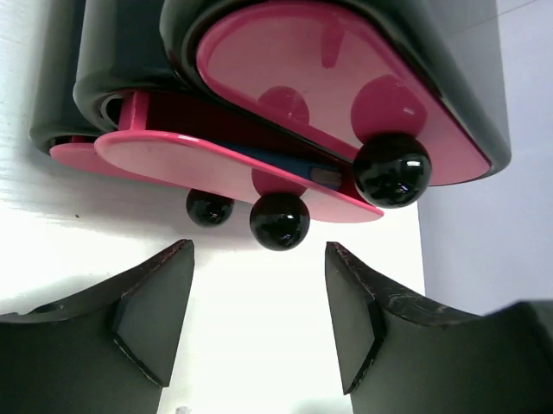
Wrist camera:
**Question:** Please report the distance between the lens and the surface at (x=480, y=130).
A: 24.3 cm
B: 46.0 cm
C: 12.9 cm
D: 86.9 cm
**Answer:** C

**Question:** Which of these is closer to the viewer: the surface at (x=541, y=209) or the surface at (x=115, y=118)?
A: the surface at (x=541, y=209)
B: the surface at (x=115, y=118)
**Answer:** B

**Question:** The surface at (x=169, y=221) and the surface at (x=115, y=118): distance?
A: 24.3 cm
B: 11.8 cm
**Answer:** B

**Question:** I'd like the distance from the camera to the surface at (x=182, y=178).
A: 14.8 cm
B: 49.8 cm
C: 27.2 cm
**Answer:** A

**Question:** I want to know how far the surface at (x=402, y=202) is from the camera.
A: 13.0 cm
B: 25.5 cm
**Answer:** A

